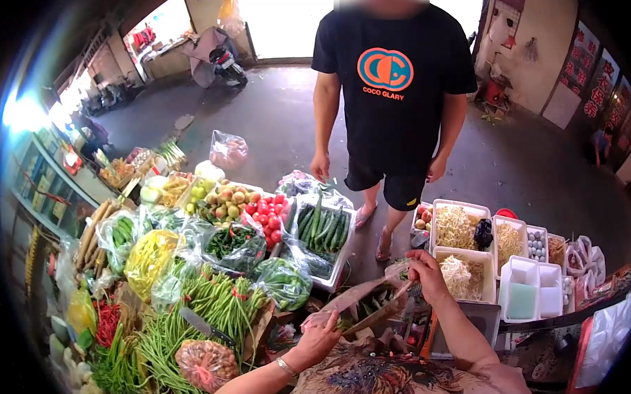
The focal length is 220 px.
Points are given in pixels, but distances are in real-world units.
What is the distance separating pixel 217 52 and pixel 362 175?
10.619ft

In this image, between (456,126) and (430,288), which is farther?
(456,126)

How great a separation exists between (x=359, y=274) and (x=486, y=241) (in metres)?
0.890

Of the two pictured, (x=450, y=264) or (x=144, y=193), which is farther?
(x=144, y=193)

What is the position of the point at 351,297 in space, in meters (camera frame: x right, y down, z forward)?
(0.096, 0.277, 0.542)

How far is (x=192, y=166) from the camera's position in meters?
2.195

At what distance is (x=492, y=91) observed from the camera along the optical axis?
1.849 meters

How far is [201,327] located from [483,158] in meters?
2.597

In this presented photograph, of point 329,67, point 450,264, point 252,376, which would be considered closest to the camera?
point 252,376

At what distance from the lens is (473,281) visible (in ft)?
2.722

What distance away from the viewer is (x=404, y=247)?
4.863 feet

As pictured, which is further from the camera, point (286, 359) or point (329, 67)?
point (329, 67)

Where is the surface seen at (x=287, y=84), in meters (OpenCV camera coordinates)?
(-0.406, -1.556, 2.701)

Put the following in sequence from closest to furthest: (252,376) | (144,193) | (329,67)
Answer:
(252,376), (329,67), (144,193)

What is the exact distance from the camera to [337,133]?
1792 mm

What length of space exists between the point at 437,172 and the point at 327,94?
1.770 ft

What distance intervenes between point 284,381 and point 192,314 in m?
0.491

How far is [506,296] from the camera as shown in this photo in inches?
23.68

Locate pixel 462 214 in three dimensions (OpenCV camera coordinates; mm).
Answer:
(784, 99, 957)

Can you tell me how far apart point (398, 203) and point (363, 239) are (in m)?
0.606

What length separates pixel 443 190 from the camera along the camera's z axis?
5.375ft

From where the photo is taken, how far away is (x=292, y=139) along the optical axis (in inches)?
82.44

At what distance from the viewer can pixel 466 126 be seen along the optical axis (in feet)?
6.135
